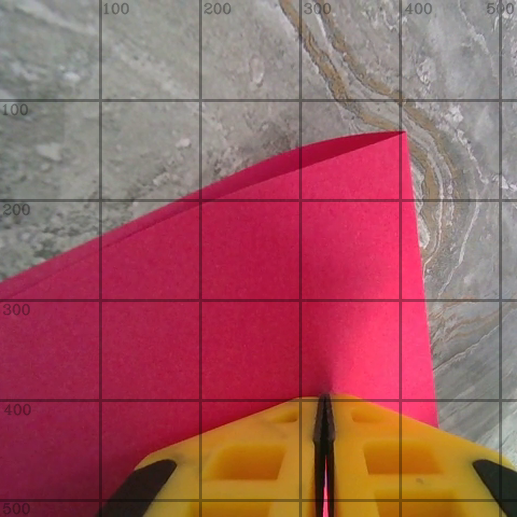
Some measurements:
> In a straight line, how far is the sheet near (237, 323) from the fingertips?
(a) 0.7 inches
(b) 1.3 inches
b
